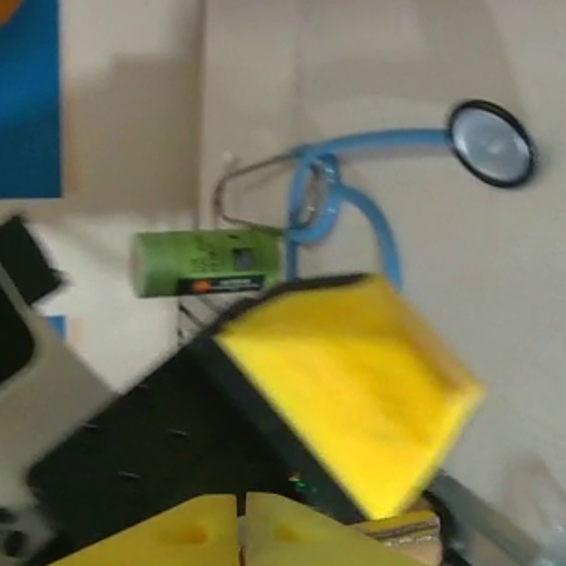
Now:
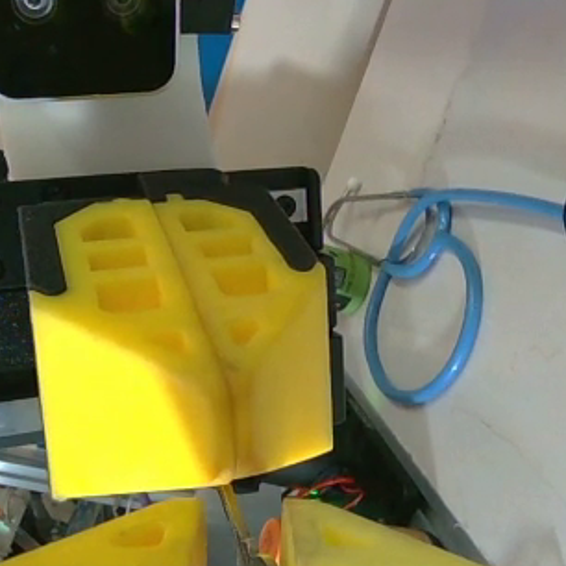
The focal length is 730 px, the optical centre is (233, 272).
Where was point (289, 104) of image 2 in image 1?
[140, 96]
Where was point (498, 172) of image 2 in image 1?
[369, 111]
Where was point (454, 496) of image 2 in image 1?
hidden
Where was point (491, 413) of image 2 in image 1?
hidden
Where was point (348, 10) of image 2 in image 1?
out of view
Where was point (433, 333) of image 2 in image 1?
hidden
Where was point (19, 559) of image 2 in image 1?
on the gripper
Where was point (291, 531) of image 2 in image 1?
on the gripper
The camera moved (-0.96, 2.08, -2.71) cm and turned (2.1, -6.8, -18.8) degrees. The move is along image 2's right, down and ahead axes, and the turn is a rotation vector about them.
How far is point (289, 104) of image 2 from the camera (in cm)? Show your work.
Same point in image 1: (140, 96)
Lens distortion: small
Without the rotation = (140, 96) rotated by (-2.1, 6.8, 18.8) degrees = (282, 118)
Shift in y = 118 − 104 = 14 px
Pixels from centre = 118 − 272 = -154 px
Depth = (focal length × move down − pixels from centre × move ahead) / shift = (730 × 2.08 − (-154) × (-2.71)) / 14 = (1518.4 − 417.34) / 14 = 1101.06 / 14 = 78.6 cm
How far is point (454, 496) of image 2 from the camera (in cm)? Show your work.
Same point in image 1: hidden, so can't triangulate
Estimated depth ≈ 41.0 cm
